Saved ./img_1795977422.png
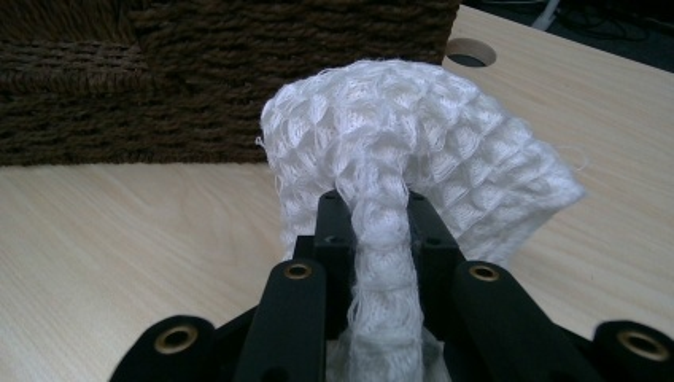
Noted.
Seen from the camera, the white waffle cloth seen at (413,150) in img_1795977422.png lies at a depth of 0.097 metres.
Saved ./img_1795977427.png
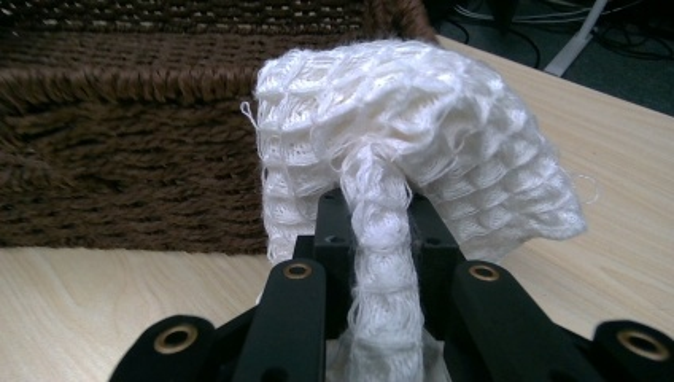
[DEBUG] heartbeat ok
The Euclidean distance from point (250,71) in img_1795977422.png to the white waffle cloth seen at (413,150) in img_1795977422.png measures 0.118 metres.
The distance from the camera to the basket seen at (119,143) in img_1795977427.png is 0.131 metres.
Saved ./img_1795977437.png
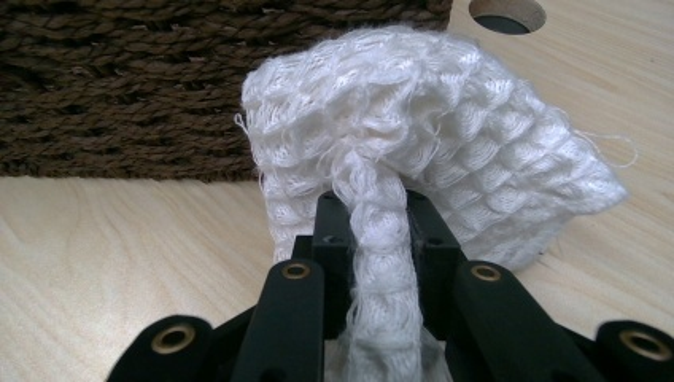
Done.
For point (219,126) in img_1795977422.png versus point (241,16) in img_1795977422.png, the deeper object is point (219,126) in img_1795977422.png.
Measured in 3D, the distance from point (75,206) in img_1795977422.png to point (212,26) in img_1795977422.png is 0.149 metres.
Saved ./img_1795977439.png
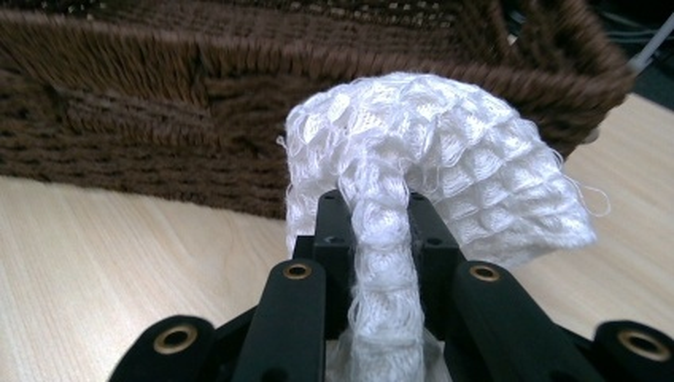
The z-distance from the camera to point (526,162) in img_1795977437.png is 0.095 metres.
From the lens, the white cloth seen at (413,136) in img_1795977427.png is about 0.085 metres away.
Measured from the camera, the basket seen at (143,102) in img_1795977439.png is 0.151 metres away.
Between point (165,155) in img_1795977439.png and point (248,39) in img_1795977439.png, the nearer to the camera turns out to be point (248,39) in img_1795977439.png.
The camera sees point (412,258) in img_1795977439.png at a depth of 0.079 metres.
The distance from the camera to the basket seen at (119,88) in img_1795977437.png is 0.117 metres.
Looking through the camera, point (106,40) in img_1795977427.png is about 0.349 metres away.
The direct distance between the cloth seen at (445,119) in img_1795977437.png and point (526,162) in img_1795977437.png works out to 0.028 metres.
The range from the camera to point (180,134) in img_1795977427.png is 0.127 metres.
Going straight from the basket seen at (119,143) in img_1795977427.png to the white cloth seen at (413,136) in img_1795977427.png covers 0.112 metres.
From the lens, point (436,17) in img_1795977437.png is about 0.092 metres away.
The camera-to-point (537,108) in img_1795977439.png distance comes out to 0.116 metres.
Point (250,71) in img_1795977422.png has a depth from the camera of 0.179 metres.
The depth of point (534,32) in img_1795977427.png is 1.671 metres.
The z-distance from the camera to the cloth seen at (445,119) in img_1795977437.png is 0.086 metres.
